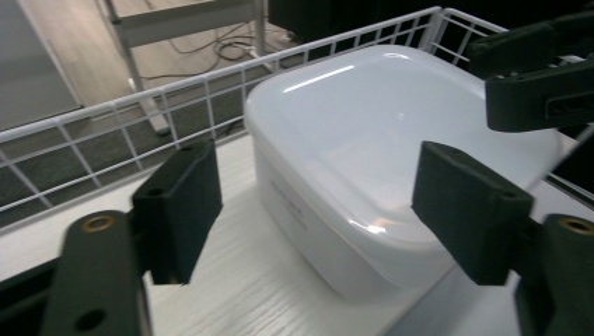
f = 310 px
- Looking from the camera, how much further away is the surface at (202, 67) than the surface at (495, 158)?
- 1.7 m
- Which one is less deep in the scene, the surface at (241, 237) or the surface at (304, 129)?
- the surface at (304, 129)
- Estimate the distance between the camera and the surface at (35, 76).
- 1.2 m
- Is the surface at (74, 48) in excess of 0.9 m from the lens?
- yes
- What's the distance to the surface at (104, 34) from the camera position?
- 2.0 m
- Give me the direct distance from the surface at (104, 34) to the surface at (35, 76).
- 1.0 m
